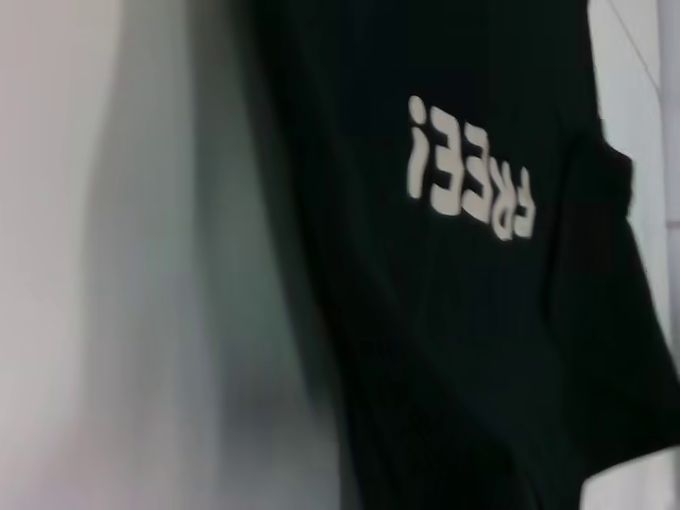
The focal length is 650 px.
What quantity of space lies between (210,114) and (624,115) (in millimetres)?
645

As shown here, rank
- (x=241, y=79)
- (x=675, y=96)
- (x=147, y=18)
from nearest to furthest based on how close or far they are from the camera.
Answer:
1. (x=147, y=18)
2. (x=241, y=79)
3. (x=675, y=96)

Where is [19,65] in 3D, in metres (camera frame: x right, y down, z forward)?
(-0.076, -0.047, 0.158)

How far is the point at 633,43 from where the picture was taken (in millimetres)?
807

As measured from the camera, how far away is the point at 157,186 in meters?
0.192

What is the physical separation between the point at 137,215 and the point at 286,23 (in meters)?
0.090

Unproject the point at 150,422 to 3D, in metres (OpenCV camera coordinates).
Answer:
(-0.052, 0.047, 0.186)

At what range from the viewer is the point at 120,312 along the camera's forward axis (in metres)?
0.180

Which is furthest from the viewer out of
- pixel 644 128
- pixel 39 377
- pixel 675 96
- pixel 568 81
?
pixel 675 96

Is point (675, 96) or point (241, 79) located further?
point (675, 96)

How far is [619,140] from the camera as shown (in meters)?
0.705

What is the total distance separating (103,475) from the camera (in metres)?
0.173

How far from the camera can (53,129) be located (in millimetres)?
166

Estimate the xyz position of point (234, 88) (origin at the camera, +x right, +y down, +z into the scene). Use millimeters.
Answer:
(-33, -58, 220)

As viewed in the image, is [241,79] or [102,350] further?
[241,79]

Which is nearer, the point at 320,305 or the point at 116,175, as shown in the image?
the point at 116,175

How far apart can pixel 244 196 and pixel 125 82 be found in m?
0.055

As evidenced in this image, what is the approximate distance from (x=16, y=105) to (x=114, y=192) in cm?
3.3

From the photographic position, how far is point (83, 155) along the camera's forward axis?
17.2cm

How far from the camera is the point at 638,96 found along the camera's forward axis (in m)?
0.805

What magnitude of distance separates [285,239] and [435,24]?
0.547ft

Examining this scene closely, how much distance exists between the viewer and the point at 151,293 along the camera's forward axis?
189mm

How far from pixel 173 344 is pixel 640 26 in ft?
2.817
